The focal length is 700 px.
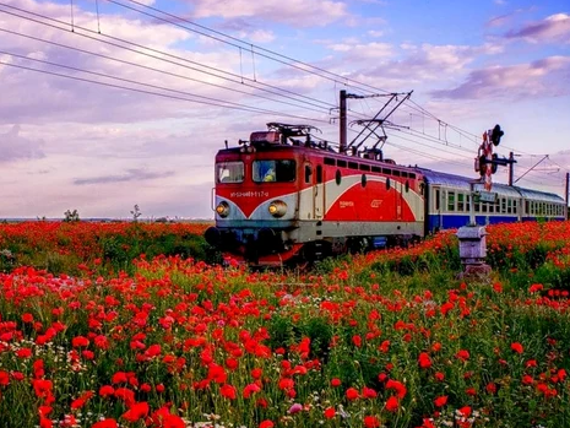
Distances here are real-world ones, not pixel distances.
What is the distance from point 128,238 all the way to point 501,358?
17.0 m

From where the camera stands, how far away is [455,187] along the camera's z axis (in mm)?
33568

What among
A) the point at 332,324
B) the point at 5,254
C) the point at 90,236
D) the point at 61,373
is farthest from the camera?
the point at 90,236

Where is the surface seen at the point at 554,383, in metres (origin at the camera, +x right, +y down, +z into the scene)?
(2.27, 1.42, 6.19)

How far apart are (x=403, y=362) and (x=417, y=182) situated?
23.1m

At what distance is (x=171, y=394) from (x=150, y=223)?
2107 centimetres

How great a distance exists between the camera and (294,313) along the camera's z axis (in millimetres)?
7751

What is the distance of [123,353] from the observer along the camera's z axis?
6.24 meters

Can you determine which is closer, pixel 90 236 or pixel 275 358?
pixel 275 358

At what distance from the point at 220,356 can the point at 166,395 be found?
1.75ft

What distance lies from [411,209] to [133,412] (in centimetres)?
2509

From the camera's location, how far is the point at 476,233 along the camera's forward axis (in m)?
14.5

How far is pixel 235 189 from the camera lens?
65.6 ft

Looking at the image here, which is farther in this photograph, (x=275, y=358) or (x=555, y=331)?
(x=555, y=331)

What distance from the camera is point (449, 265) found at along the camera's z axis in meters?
17.0

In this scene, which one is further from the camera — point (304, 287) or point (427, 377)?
point (304, 287)

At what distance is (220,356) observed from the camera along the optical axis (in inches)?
223

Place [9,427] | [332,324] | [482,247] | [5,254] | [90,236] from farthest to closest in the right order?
[90,236]
[5,254]
[482,247]
[332,324]
[9,427]

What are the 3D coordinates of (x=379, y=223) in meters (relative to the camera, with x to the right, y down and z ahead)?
(3.16, 0.32, 23.98)

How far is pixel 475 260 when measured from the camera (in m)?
14.7

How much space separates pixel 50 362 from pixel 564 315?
614cm

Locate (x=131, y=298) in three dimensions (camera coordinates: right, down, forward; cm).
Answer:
(-179, 99, 817)

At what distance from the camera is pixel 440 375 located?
196 inches
